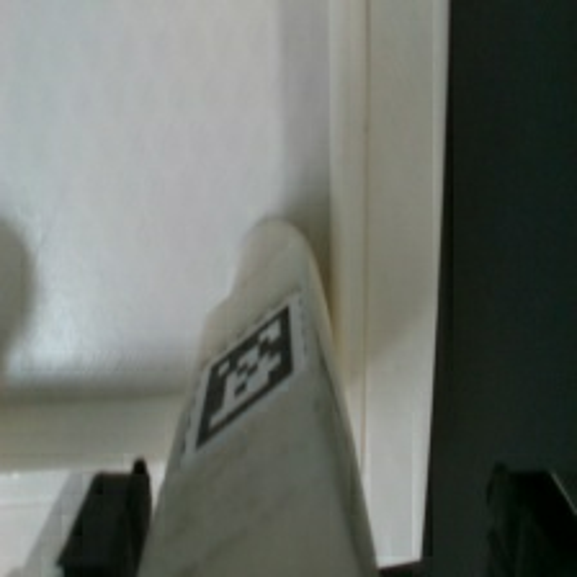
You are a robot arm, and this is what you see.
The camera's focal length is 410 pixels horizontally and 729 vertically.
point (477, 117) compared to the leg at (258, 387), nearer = the leg at (258, 387)
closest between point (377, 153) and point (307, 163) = point (377, 153)
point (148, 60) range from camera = 12.8 cm
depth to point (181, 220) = 13.7 cm
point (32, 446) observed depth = 13.3 cm
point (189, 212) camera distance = 13.7 cm
